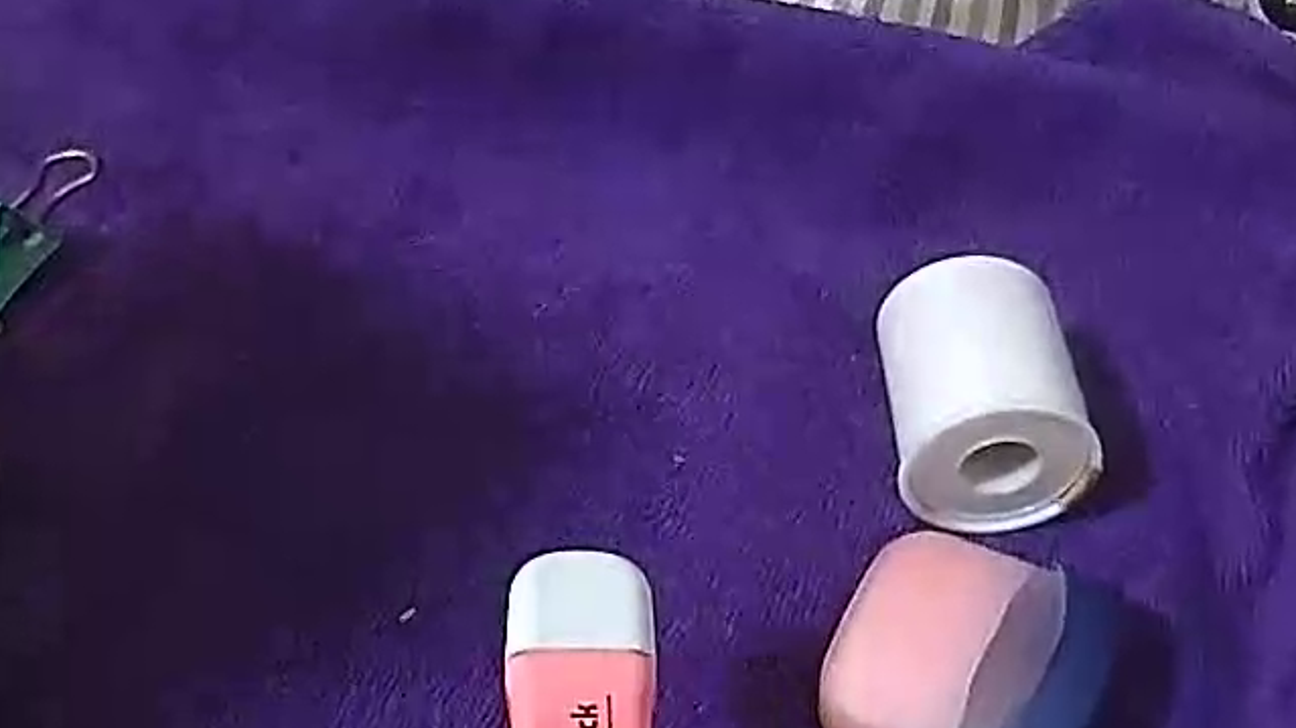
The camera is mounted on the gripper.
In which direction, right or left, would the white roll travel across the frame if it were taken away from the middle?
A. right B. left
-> A
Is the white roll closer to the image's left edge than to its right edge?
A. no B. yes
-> A
